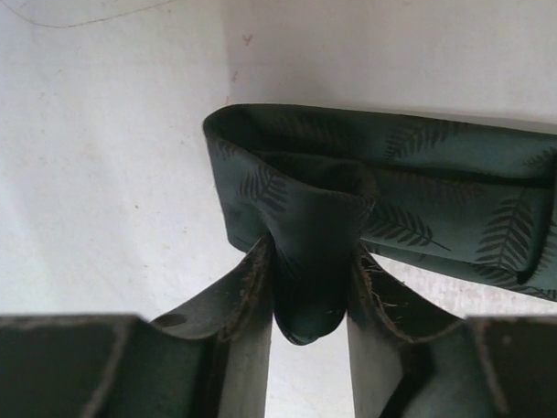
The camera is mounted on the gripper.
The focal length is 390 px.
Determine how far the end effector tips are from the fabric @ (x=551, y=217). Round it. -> 0.08 meters.
